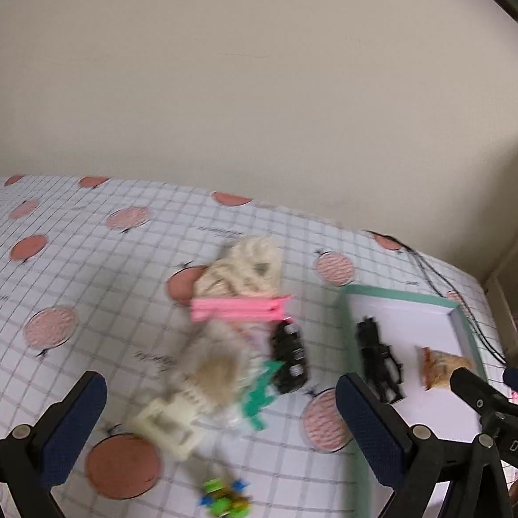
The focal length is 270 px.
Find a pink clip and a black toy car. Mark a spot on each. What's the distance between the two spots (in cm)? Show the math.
Pink clip: at (238, 309), depth ≈ 25.9 cm
Black toy car: at (289, 358), depth ≈ 23.9 cm
Offset in the image plane ≈ 6.4 cm
Depth offset = 25.9 - 23.9 = 2.0 cm
Straight-line distance = sqrt(offset in the image plane^2 + depth offset^2) = sqrt(6.4^2 + 2.0^2) = 6.7 cm
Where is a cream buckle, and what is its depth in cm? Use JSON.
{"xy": [165, 426], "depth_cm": 19.9}
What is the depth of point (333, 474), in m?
0.19
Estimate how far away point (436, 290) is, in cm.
34.8
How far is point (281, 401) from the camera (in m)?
0.24
